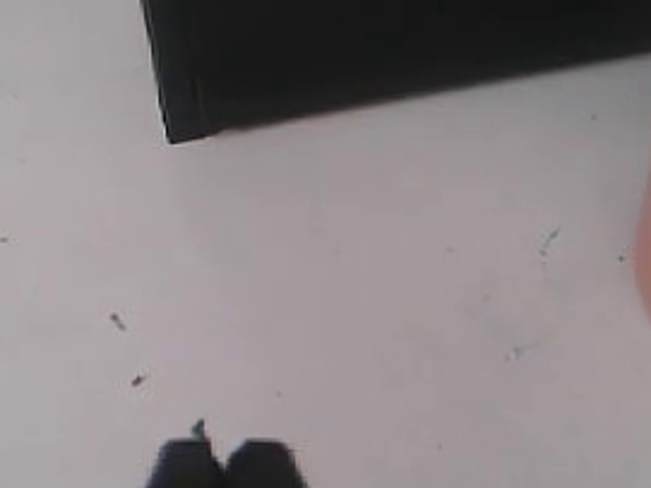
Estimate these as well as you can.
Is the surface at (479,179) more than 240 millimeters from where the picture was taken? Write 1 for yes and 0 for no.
1
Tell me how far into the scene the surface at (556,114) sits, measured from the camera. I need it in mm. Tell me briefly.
I'd say 385 millimeters.
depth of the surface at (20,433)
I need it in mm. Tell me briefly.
299 millimeters or so.
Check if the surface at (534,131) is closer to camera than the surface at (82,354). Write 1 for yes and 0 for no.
0
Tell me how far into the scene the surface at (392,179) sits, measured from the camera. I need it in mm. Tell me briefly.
365 millimeters or so.
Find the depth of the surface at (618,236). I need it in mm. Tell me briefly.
341 millimeters.
